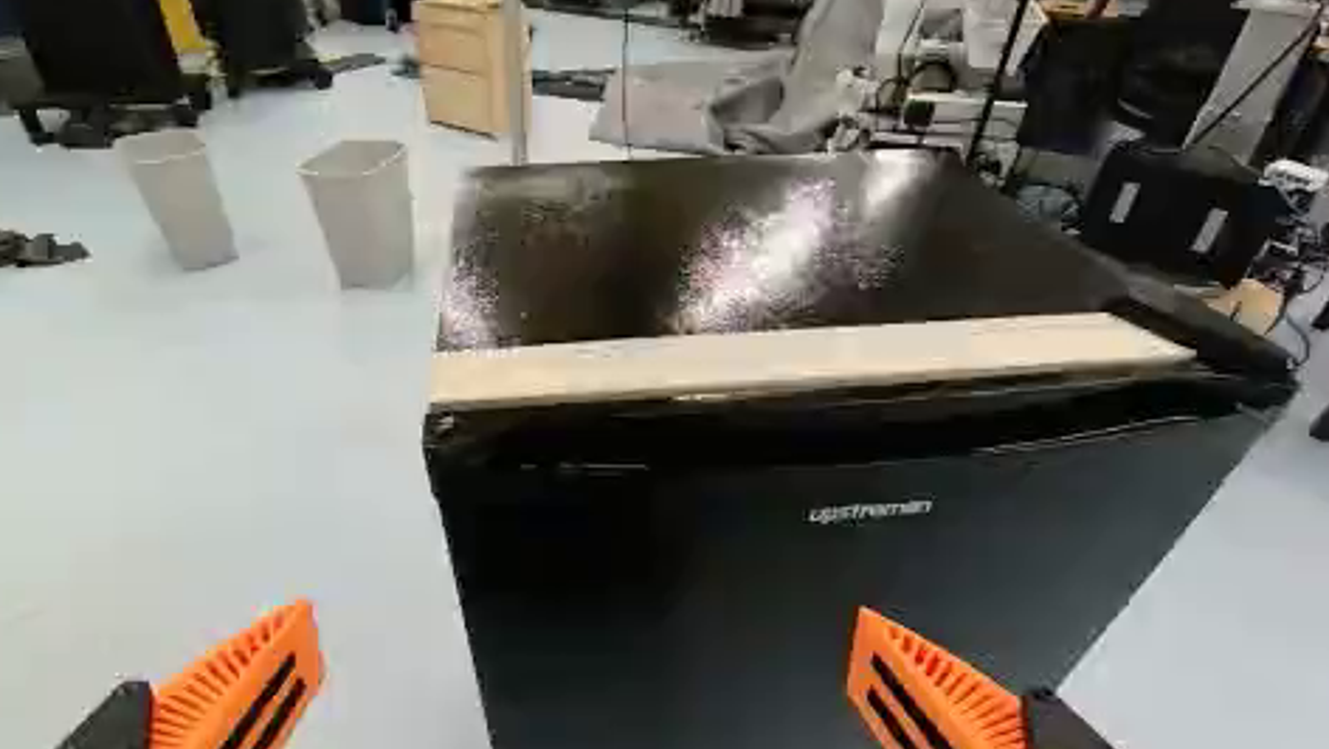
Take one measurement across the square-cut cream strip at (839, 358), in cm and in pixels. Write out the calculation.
Real span ≈ 42.4 cm
Endpoints: (433, 381), (1164, 340)
Apparent span = √((1164 − 433)² + (381 − 340)²) = 732 px
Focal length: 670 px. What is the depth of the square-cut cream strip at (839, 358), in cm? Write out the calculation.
Depth = focal length × real span / apparent span = 670 × 42.4 / 732 = 38.8 cm
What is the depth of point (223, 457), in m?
1.543
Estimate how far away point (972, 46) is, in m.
2.118
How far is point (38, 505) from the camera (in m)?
1.428
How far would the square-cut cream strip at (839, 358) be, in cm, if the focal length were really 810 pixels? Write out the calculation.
Depth = focal length × real span / apparent span = 810 × 42.4 / 732 = 46.9 cm
